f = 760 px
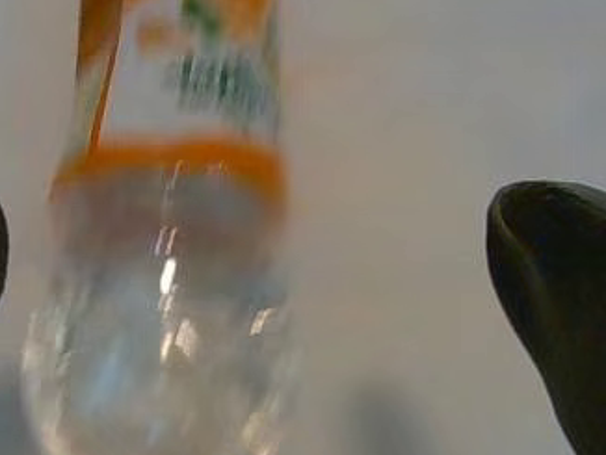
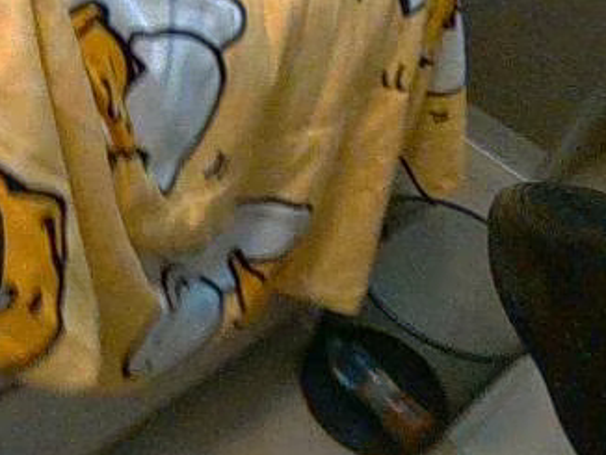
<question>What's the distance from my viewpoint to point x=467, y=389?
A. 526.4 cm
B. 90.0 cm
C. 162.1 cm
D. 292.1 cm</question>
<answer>B</answer>
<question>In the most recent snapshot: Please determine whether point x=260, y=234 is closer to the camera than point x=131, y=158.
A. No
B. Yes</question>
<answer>A</answer>
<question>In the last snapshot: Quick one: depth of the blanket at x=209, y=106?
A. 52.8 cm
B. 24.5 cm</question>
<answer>A</answer>
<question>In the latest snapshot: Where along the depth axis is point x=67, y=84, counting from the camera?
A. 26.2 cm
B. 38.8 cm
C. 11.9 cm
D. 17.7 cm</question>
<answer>B</answer>
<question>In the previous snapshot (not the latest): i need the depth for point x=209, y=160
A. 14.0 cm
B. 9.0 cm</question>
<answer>A</answer>
